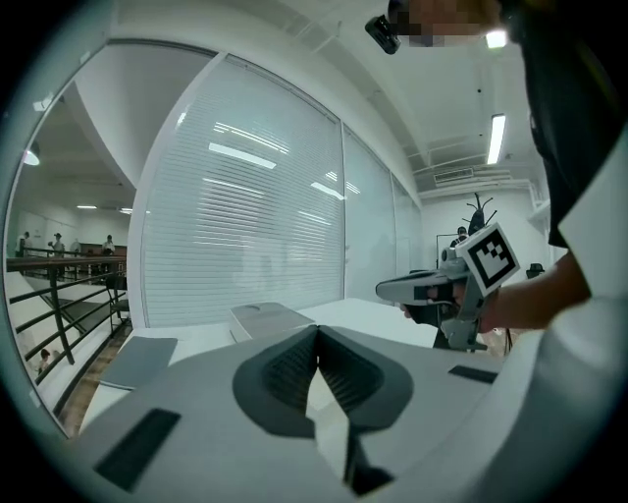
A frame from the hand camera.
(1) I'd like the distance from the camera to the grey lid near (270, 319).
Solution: 0.410 m
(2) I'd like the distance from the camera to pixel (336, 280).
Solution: 0.956 m
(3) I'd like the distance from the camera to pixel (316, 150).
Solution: 0.888 m
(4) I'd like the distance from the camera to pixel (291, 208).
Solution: 0.753 m
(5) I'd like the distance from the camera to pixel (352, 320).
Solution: 0.628 m
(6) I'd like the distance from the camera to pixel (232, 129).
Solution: 0.533 m
